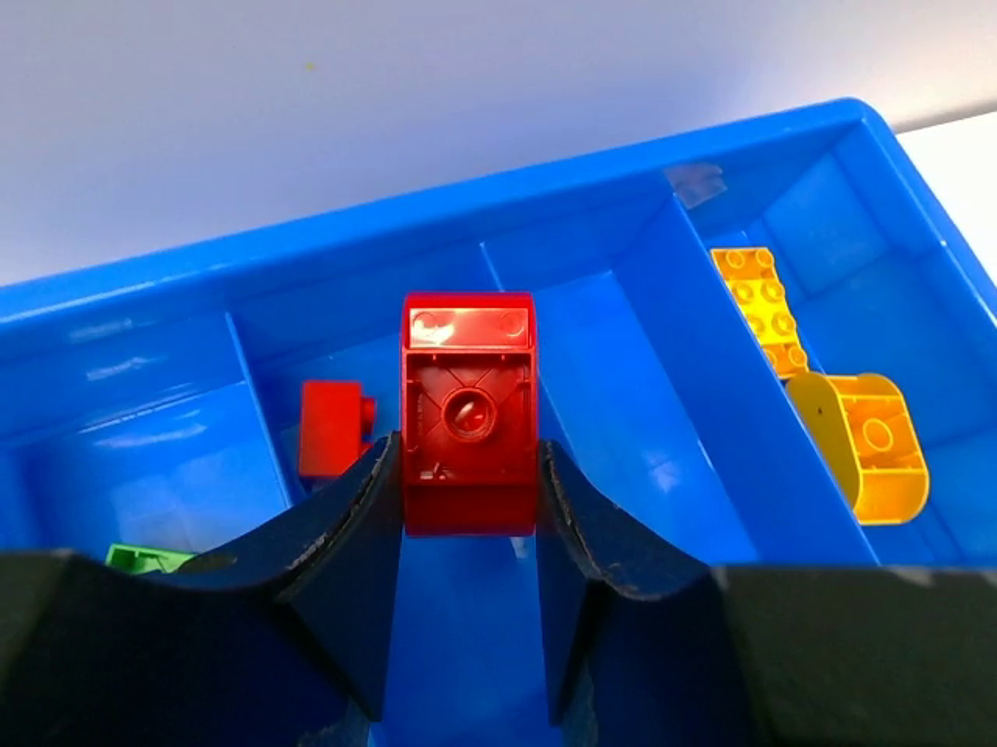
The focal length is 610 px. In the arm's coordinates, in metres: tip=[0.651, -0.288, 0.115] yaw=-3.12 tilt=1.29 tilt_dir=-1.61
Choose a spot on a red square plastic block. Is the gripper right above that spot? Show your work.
Red square plastic block: at (469, 343)
Going straight down, the gripper lands at: (472, 449)
Offset right in the picture ≈ -0.006 m
Offset up in the picture ≈ 0.018 m
Picture right, in the arm's axes = (cos(yaw), sin(yaw)) = (cos(-3.12), sin(-3.12)) = (-1.000, -0.022)
Picture up, in the arm's axes = (-sin(yaw), cos(yaw)) = (0.022, -1.000)
Move = offset right × picture right + offset up × picture up = -0.006 × (-1.000, -0.022) + 0.018 × (0.022, -1.000) = (0.006, -0.018) m
Goal = tip + move = (0.651, -0.288) + (0.006, -0.018) = (0.657, -0.306) m
Length of the move = √(0.006² + (-0.018)²) = 0.019 m
Lined up (within 0.02 m)? 0.019 < 0.02, so yes
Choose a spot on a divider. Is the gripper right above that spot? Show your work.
Divider: at (787, 498)
Going straight down, the gripper lands at: (472, 449)
Offset right in the picture ≈ 0.128 m
Offset up in the picture ≈ 0.006 m (measured in the arm's xy plane; from this camera angle, the point appears below the landing spot)
Picture right, in the arm's axes = (cos(yaw), sin(yaw)) = (cos(-3.12), sin(-3.12)) = (-1.000, -0.022)
Picture up, in the arm's axes = (-sin(yaw), cos(yaw)) = (0.022, -1.000)
Move = offset right × picture right + offset up × picture up = 0.128 × (-1.000, -0.022) + 0.006 × (0.022, -1.000) = (-0.128, -0.009) m
Goal = tip + move = (0.651, -0.288) + (-0.128, -0.009) = (0.523, -0.297) m
Length of the move = √((-0.128)² + (-0.009)²) = 0.128 m
Lined up (within 0.02 m)? 0.128 ≥ 0.02, so no
